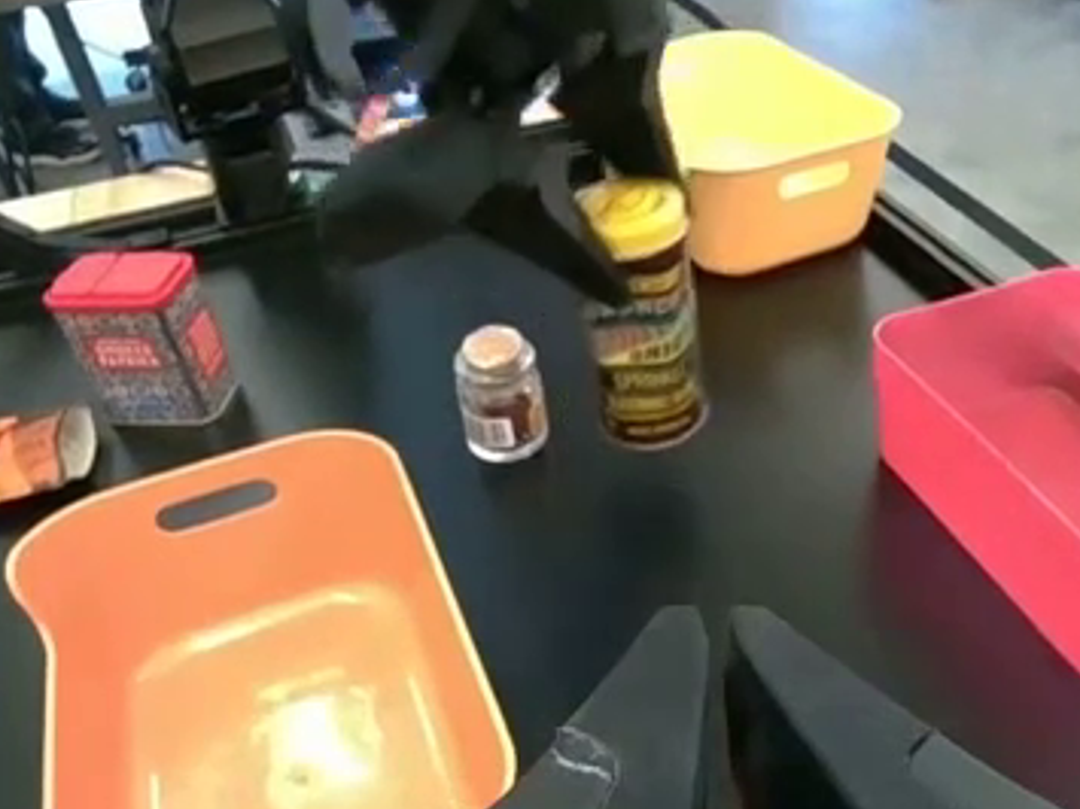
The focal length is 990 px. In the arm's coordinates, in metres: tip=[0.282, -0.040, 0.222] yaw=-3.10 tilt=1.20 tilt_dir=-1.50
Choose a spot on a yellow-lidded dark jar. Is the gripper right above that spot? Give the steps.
Yellow-lidded dark jar: at (643, 333)
Spot straight below the gripper: below the image
Error right in the image: about -0.017 m
Error up in the image: about 0.271 m
Image right, in the arm's axes = (cos(yaw), sin(yaw)) = (cos(-3.10), sin(-3.10)) = (-0.999, -0.042)
Image up, in the arm's axes = (-sin(yaw), cos(yaw)) = (0.042, -0.999)
Move = error right * image right + error up * image up = -0.017 * (-0.999, -0.042) + 0.271 * (0.042, -0.999) = (0.028, -0.270) m
Target = tip + move = (0.282, -0.040) + (0.028, -0.270) = (0.310, -0.310) m
Length of the move = sqrt(0.028^2 + (-0.270)^2) = 0.271 m
Lined up (within 0.02 m)? 0.271 >= 0.02, so no
